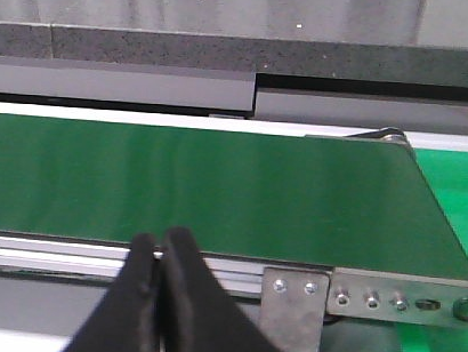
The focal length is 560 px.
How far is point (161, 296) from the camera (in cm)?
8.8
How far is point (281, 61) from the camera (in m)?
0.576
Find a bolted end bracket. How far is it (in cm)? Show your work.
Position in the image: (292, 294)
Edges: (260, 316), (322, 322)
Apparent span = √((322 − 260)² + (322 − 316)²) = 62 px
Actual span ≈ 3.2 cm
Depth = focal length × actual span ÷ apparent span = 560 × 3.2 ÷ 62 = 28.9 cm
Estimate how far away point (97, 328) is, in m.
0.078
